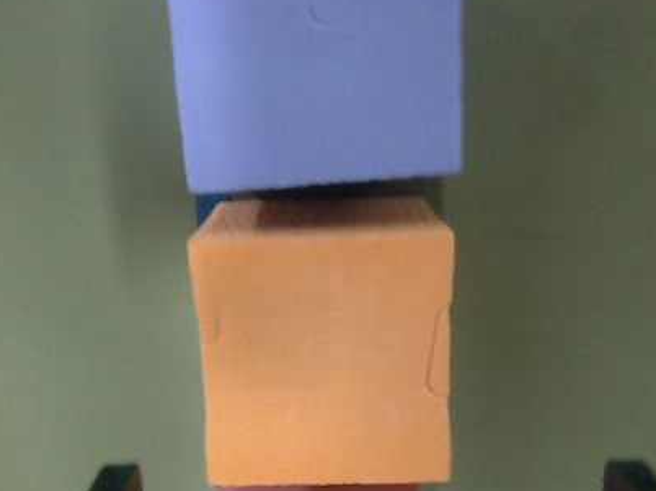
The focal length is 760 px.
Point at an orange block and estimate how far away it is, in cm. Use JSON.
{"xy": [323, 296], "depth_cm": 16.8}
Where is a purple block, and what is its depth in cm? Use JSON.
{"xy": [315, 15], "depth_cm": 15.4}
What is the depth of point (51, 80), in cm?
21.8
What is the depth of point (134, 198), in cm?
22.7
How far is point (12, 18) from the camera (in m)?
0.214
